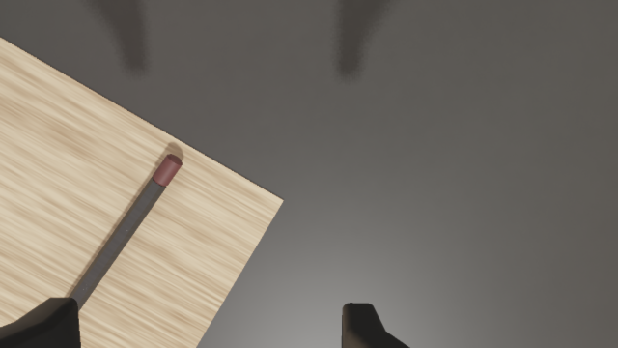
Operator: Is the pencil seen at 125,228 less than 12cm from the camera? Reply YES or NO.
Robot: NO
Operator: Is the spot at pixel 36,40 more than 56cm from where the picture was taken? Reply YES or NO.
Robot: NO
Operator: Give me the direct distance from the spot at pixel 46,208 to the pencil seen at 125,228. A rough figure will do. Tell me briefly.
Robot: approx 4cm
Operator: what is distance of the spot at pixel 146,142 to the camera
A rough figure will do. Tell me briefly.
Robot: 25cm.
Operator: Estimate the distance between the camera and the spot at pixel 471,20. A rough figure will do. Tell me briefly.
Robot: Roughly 24cm from the viewpoint.
Operator: Roughly how far is the spot at pixel 471,20 from the spot at pixel 492,87 in the actual scene? A rough figure will do. Answer in a sentence.
Robot: I get 3cm.
Operator: Estimate how far the spot at pixel 36,40 lies from the spot at pixel 146,142 in the physical scene. A rough figure will do. Tell me briefly.
Robot: Somewhere around 7cm.
